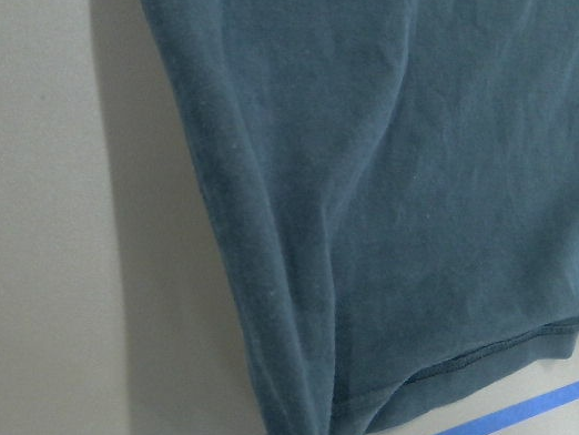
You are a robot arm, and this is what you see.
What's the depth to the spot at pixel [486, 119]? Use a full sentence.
The spot at pixel [486, 119] lies at roughly 0.271 meters from the camera.

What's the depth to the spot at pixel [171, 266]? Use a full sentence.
The spot at pixel [171, 266] lies at roughly 0.187 meters from the camera.

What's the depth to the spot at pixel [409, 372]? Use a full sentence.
The spot at pixel [409, 372] lies at roughly 0.231 meters from the camera.

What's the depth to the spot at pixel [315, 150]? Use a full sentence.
The spot at pixel [315, 150] lies at roughly 0.214 meters from the camera.

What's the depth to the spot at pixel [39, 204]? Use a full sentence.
The spot at pixel [39, 204] lies at roughly 0.167 meters from the camera.

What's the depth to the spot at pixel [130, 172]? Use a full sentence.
The spot at pixel [130, 172] lies at roughly 0.181 meters from the camera.

